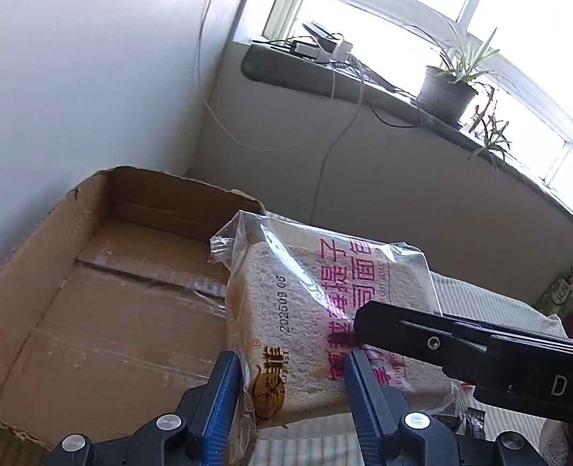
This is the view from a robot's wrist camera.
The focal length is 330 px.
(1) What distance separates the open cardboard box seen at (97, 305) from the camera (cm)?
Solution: ~23 cm.
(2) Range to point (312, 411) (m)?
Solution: ~0.11 m.
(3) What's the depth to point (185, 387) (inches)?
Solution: ~8 in.
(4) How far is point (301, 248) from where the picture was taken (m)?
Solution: ~0.16 m.
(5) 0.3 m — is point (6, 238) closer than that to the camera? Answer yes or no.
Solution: Yes.
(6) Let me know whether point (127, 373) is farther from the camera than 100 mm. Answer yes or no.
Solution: Yes.
